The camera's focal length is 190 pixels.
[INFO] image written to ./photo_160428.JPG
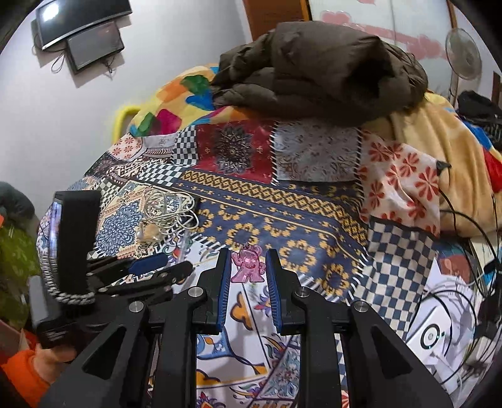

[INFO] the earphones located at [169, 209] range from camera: 30.1cm.
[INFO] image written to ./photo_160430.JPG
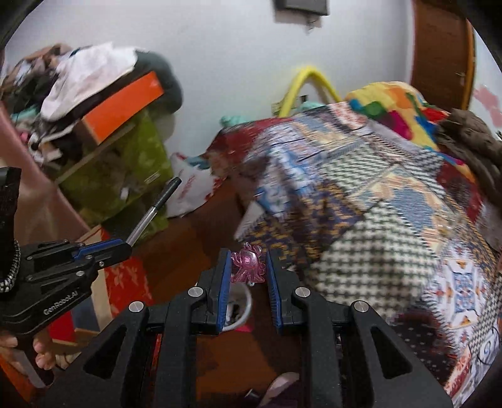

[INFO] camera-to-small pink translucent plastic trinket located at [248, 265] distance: 11.9cm.
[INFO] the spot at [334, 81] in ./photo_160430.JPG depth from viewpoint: 121.3cm.
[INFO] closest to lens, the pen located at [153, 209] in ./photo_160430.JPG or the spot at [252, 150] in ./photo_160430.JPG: The pen located at [153, 209] in ./photo_160430.JPG.
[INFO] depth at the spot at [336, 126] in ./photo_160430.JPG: 53.8cm.
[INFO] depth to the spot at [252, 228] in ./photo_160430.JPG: 43.3cm.
